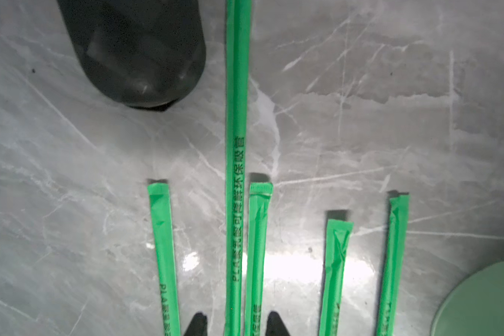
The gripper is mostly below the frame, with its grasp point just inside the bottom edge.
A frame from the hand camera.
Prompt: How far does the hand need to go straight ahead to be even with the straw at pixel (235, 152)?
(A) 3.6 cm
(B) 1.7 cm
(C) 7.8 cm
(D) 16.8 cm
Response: (C) 7.8 cm

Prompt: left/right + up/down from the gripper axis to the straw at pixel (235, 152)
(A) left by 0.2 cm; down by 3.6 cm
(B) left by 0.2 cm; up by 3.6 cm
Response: (B) left by 0.2 cm; up by 3.6 cm

